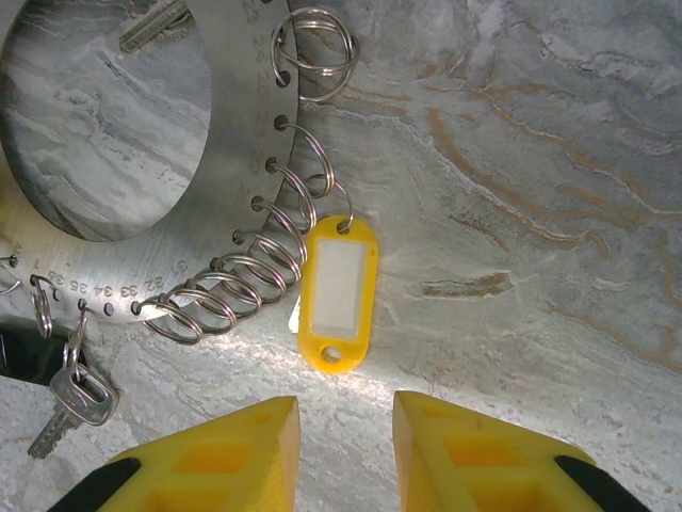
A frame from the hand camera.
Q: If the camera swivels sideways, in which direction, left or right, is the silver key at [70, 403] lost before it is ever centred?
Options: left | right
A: right
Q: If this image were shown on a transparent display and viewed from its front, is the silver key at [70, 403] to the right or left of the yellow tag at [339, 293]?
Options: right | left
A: left
